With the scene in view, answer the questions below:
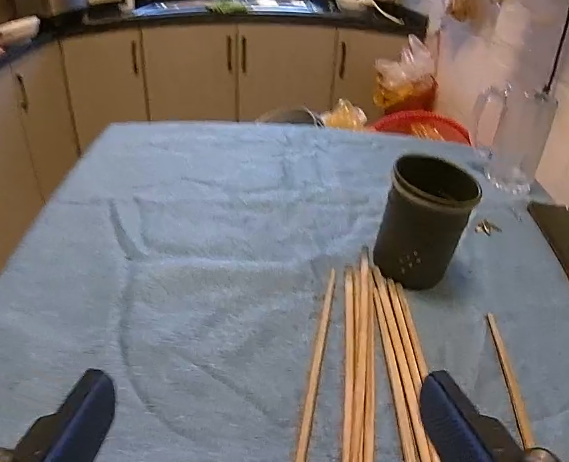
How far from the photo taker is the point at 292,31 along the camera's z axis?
4.503 feet

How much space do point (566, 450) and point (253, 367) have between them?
259 millimetres

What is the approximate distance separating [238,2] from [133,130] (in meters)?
1.103

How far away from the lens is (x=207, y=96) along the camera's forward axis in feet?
5.005

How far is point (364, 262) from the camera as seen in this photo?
36.9 centimetres

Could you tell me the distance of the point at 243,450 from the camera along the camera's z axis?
9.03 inches

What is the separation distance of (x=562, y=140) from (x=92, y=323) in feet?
2.689

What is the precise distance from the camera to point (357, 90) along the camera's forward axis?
4.940 ft

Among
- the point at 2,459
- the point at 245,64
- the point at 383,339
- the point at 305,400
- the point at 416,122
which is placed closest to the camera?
the point at 2,459

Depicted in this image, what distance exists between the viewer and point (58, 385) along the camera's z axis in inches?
9.75

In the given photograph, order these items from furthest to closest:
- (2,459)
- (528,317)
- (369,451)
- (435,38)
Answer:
(435,38)
(528,317)
(369,451)
(2,459)

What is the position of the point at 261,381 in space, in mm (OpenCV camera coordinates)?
(-15, 105, 273)

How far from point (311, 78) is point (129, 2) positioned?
882 mm

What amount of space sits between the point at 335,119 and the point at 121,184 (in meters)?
0.607

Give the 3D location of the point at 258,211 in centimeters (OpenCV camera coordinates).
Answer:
(-2.8, -2.1, 43.8)

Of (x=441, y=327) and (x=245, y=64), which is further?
(x=245, y=64)

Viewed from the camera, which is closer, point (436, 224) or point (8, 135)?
point (436, 224)

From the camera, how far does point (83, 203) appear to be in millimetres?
429

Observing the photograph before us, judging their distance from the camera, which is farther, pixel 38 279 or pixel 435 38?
pixel 435 38

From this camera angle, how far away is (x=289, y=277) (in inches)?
14.12

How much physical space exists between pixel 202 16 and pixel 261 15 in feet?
0.695

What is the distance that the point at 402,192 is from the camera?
316mm

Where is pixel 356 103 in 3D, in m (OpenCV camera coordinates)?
(0.284, -0.502, 1.539)
